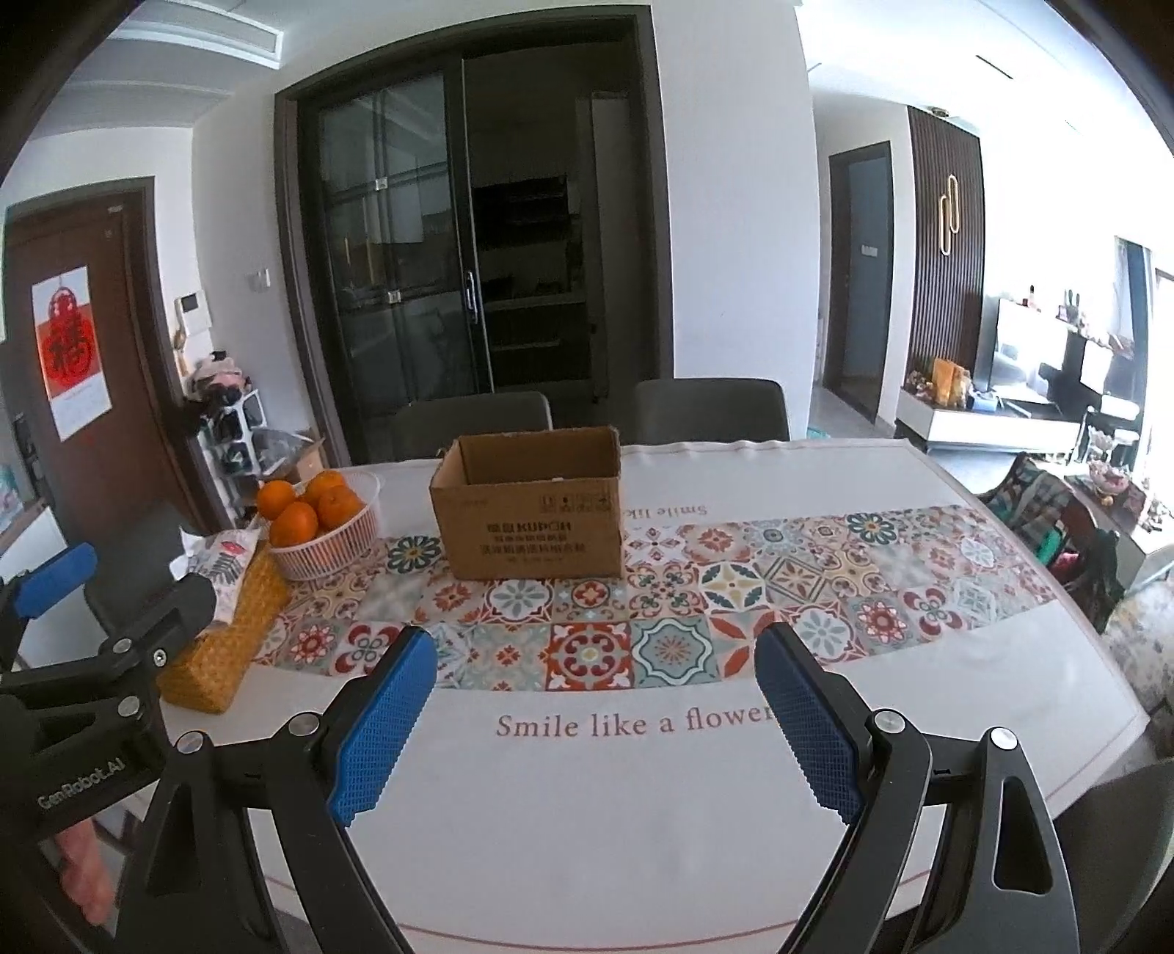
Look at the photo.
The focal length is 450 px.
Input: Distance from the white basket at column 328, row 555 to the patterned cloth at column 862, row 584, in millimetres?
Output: approximately 781 millimetres
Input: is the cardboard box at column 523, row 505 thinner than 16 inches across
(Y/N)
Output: Y
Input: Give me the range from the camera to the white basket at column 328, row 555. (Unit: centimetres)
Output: approximately 60.8 centimetres
